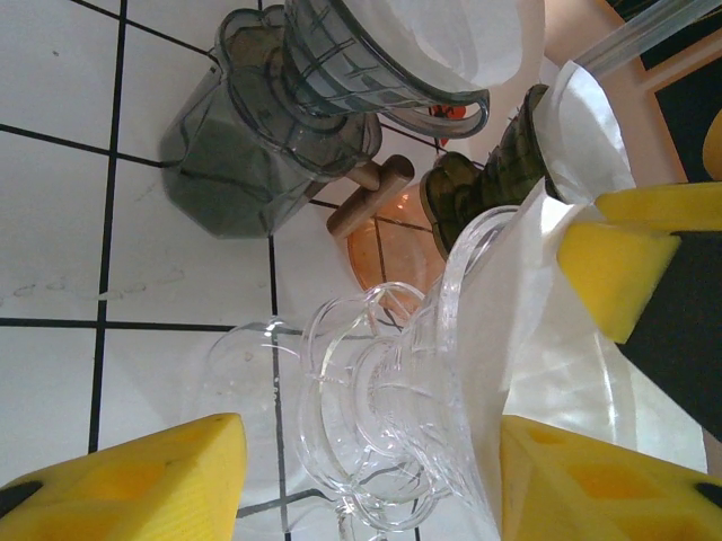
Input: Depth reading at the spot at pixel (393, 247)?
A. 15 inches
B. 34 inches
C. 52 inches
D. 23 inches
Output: A
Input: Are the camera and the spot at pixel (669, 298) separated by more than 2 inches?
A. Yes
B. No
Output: A
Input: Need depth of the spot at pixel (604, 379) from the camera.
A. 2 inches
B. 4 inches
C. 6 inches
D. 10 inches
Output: C
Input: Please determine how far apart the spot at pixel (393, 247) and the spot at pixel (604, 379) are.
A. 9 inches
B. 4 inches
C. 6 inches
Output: A
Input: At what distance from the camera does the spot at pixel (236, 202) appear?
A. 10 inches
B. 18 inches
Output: A
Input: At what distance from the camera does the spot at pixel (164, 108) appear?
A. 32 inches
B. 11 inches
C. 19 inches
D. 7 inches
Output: B
